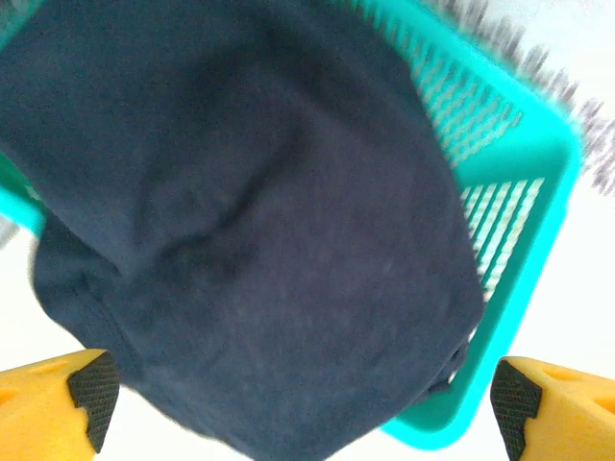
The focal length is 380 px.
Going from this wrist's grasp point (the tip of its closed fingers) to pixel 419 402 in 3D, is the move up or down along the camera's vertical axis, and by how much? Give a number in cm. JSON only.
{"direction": "down", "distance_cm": 7.7}

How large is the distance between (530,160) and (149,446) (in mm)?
371

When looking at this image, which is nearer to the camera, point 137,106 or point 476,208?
point 137,106

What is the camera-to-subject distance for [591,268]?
39.7cm

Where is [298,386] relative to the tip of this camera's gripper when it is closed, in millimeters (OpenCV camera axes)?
(-2, 37, 82)

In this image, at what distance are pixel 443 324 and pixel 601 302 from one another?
32.3 cm

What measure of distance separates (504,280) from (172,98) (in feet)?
0.791

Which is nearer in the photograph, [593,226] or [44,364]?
[44,364]

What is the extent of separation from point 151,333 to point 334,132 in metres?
0.129

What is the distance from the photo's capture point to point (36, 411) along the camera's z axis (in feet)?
0.222

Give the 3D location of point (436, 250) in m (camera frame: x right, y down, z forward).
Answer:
(0.069, 0.008, 0.192)

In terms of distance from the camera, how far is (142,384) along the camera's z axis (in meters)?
0.202

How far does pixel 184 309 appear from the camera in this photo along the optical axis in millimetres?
172

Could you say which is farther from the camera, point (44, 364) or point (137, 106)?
point (137, 106)

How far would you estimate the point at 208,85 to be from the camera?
17.6cm

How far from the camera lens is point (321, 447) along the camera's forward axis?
0.183 meters

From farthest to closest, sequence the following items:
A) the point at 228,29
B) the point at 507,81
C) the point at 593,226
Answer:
1. the point at 593,226
2. the point at 507,81
3. the point at 228,29

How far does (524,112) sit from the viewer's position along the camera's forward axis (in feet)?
0.939

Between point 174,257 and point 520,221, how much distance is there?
0.248m

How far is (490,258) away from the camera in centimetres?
28.5

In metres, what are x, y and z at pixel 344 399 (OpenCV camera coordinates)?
(0.021, 0.079, 0.179)

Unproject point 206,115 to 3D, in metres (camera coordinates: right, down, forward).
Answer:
(-0.043, -0.054, 0.171)

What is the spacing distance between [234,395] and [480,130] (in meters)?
0.282

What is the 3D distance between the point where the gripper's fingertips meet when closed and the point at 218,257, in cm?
8.7

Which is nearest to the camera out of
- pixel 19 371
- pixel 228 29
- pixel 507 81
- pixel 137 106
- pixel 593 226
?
pixel 19 371

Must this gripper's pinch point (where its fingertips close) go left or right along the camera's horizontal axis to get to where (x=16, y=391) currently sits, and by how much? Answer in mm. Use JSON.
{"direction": "left", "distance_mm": 54}

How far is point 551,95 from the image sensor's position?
1.009 feet
